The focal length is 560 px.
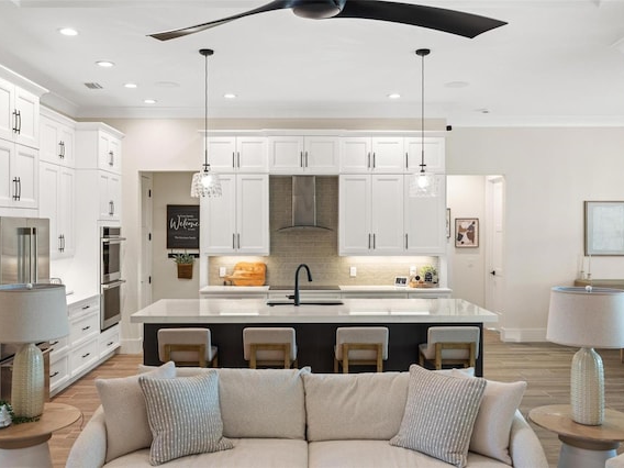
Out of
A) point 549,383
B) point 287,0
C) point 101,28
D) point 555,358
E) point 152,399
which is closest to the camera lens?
point 287,0

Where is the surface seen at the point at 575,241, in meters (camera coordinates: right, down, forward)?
(3.66, 0.10, 7.81)

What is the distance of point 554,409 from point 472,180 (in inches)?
252

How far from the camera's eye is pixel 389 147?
6879 mm

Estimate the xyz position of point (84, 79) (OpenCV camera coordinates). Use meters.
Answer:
(-2.32, -1.57, 5.63)

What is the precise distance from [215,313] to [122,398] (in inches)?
60.5

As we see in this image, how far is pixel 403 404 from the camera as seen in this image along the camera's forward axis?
2.97 metres

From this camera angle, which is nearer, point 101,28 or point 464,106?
point 101,28

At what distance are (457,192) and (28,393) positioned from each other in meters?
7.47

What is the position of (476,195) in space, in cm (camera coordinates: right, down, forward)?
(267, -63, 911)

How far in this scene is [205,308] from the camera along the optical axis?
4.56 meters

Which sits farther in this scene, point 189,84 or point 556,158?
point 556,158

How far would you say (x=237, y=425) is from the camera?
2.95 metres

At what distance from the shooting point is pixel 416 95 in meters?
6.43

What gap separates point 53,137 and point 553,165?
251 inches

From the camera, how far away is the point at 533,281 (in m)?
7.79

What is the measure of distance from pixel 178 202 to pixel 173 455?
18.4 feet

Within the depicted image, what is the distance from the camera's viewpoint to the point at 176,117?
7.02 metres

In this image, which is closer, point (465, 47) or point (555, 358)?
point (465, 47)

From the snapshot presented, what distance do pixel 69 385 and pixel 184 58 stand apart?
3389 millimetres

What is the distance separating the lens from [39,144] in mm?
4706

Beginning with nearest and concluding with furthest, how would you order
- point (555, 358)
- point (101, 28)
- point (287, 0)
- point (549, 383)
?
point (287, 0) → point (101, 28) → point (549, 383) → point (555, 358)

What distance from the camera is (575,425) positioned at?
287 centimetres
